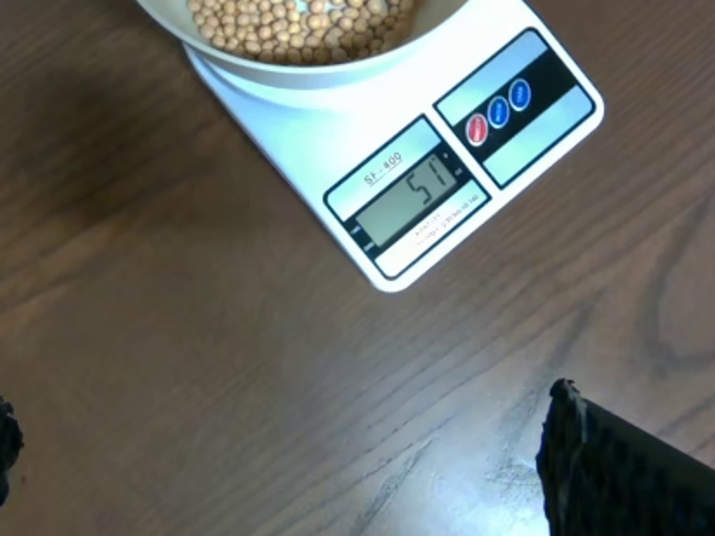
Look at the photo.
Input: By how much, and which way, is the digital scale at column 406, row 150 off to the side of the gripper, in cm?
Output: 6cm to the right
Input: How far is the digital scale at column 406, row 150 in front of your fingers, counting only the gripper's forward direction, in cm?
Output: 20cm
